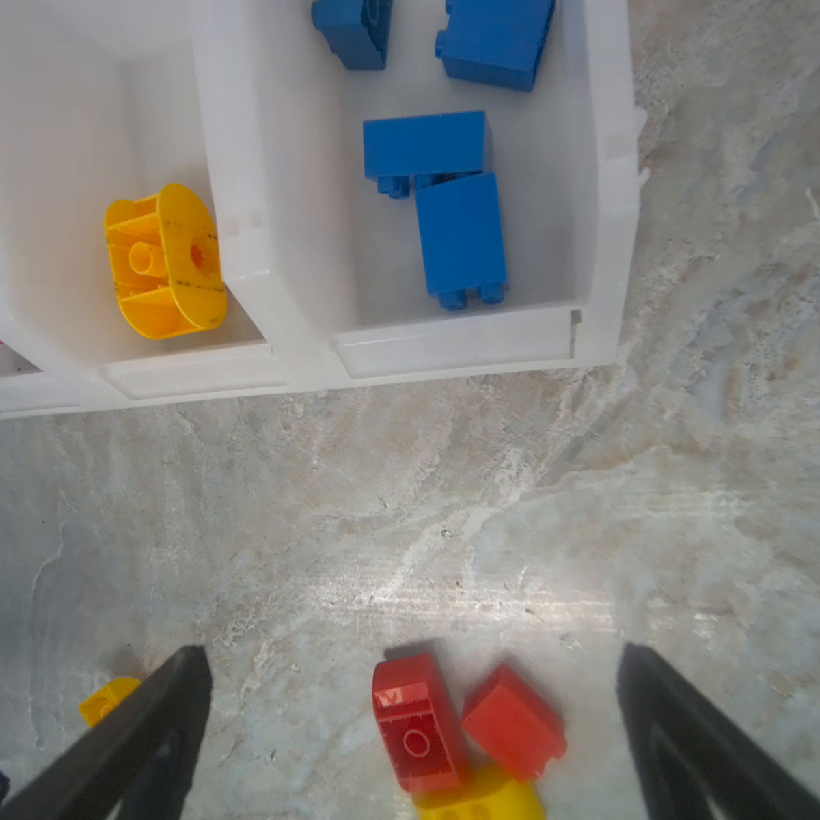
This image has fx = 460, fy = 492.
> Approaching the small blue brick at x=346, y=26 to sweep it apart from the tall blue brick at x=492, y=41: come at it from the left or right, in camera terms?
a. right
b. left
a. right
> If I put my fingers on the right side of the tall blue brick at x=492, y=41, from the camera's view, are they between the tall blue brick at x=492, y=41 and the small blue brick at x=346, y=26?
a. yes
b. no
b. no
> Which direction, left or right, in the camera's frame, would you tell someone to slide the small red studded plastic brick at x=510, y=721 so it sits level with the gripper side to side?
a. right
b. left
b. left
